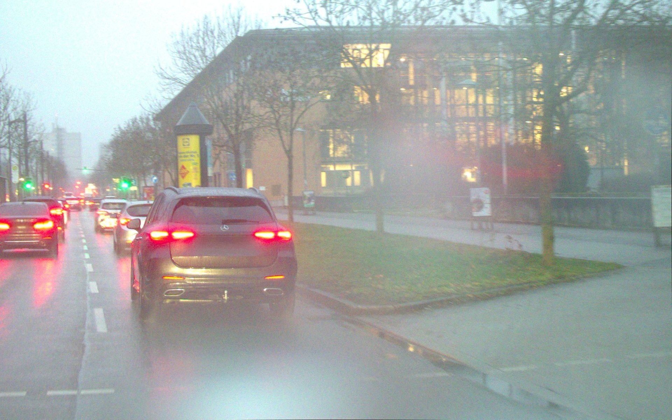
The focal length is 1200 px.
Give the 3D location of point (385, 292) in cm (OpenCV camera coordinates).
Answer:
(74, 122, 1695)

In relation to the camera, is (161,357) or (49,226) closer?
(161,357)

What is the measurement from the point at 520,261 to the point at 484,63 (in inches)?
143

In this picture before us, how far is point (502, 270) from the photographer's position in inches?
789

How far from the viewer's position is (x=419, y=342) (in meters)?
12.4

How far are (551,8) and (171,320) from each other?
28.1ft

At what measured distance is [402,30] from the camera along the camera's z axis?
32.4 metres

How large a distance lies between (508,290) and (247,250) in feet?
15.9

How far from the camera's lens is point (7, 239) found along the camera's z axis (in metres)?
31.2

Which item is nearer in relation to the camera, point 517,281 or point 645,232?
point 517,281

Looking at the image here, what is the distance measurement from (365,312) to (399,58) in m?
18.3

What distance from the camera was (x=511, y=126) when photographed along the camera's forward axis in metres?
49.0

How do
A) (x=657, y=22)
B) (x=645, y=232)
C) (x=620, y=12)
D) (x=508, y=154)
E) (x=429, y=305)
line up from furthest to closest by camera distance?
(x=508, y=154) > (x=645, y=232) > (x=620, y=12) > (x=657, y=22) > (x=429, y=305)

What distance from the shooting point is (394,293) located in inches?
661

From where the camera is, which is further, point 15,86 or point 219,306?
point 15,86

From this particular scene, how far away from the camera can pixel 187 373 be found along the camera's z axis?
1324cm

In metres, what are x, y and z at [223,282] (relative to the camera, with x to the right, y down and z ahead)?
(-1.24, 0.86, 13.44)

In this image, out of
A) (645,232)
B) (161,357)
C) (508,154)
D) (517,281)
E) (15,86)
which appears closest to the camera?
(161,357)

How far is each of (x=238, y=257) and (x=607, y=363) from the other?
466 cm

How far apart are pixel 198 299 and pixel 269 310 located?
2.64 feet

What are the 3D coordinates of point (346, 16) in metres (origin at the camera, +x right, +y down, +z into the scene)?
(0.33, -4.92, 31.38)

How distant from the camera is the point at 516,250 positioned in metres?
21.3

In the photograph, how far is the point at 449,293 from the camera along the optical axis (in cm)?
1658
